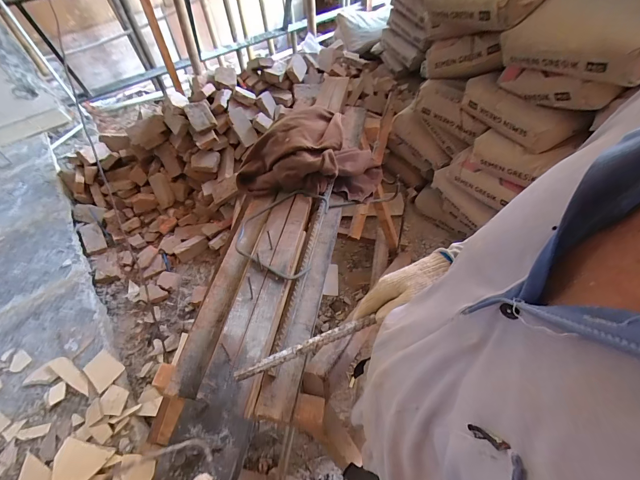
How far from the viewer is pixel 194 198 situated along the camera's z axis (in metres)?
1.630

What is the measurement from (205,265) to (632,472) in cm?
152.9

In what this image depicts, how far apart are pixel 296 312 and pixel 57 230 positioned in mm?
1658

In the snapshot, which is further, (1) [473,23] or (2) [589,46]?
(1) [473,23]

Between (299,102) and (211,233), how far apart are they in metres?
0.894

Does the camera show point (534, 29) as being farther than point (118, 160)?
No

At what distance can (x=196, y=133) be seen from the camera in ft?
4.738

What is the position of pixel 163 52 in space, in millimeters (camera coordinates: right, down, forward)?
(-1095, -1305, 2126)

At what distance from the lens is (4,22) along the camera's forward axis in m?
1.625

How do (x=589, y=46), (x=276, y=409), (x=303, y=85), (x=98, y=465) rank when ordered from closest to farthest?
(x=276, y=409)
(x=589, y=46)
(x=98, y=465)
(x=303, y=85)

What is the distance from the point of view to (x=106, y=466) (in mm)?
990

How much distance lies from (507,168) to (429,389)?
1.050m

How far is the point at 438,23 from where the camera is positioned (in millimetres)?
1097

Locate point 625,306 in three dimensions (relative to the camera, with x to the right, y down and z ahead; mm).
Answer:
(143, 31, 144)

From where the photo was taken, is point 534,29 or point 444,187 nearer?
point 534,29

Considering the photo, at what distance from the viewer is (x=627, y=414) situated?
0.125 m

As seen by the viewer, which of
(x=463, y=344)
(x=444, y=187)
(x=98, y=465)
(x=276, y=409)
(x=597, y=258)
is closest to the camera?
(x=597, y=258)

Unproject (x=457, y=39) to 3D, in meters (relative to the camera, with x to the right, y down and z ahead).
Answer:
(0.500, -0.733, 1.126)

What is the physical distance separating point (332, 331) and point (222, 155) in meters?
1.334

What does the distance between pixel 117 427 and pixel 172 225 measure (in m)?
0.901

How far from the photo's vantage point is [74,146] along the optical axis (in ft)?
6.703

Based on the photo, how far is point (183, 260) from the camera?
152.6cm

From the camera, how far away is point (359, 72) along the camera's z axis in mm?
1912
